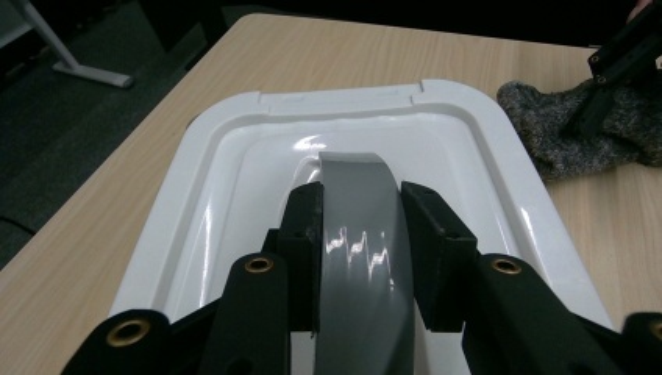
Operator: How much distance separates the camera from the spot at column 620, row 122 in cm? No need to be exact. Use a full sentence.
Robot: From the look of it, the spot at column 620, row 122 is 29 centimeters from the camera.
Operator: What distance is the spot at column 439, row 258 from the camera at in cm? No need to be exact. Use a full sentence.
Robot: The depth of the spot at column 439, row 258 is 7 centimeters.
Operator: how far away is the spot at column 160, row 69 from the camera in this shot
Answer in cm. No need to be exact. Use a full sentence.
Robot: The distance from the camera to the spot at column 160, row 69 comes out to 170 centimeters.
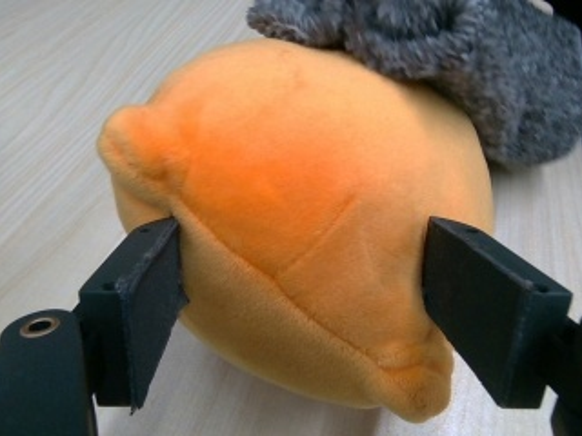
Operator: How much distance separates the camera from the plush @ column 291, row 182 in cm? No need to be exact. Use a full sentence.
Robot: From the look of it, the plush @ column 291, row 182 is 9 centimeters from the camera.
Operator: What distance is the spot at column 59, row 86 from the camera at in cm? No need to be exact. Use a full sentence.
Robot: The depth of the spot at column 59, row 86 is 30 centimeters.
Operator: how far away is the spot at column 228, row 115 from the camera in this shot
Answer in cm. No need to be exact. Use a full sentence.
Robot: The distance from the camera to the spot at column 228, row 115 comes out to 9 centimeters.
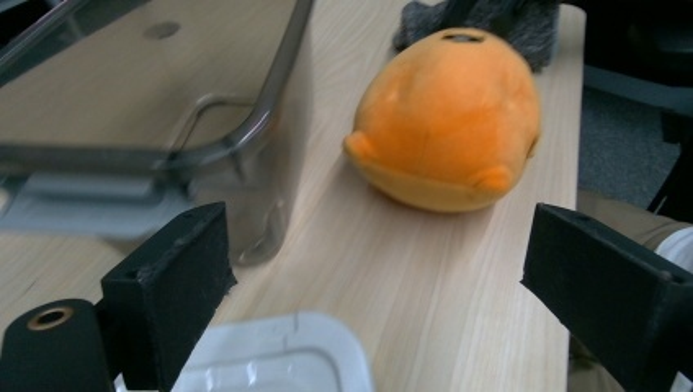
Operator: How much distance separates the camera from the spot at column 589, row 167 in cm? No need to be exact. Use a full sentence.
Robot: From the look of it, the spot at column 589, row 167 is 116 centimeters from the camera.
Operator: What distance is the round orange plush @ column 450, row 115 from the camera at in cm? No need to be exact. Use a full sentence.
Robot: The depth of the round orange plush @ column 450, row 115 is 21 centimeters.
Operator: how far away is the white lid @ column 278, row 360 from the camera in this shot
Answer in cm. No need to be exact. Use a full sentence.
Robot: The distance from the camera to the white lid @ column 278, row 360 comes out to 21 centimeters.
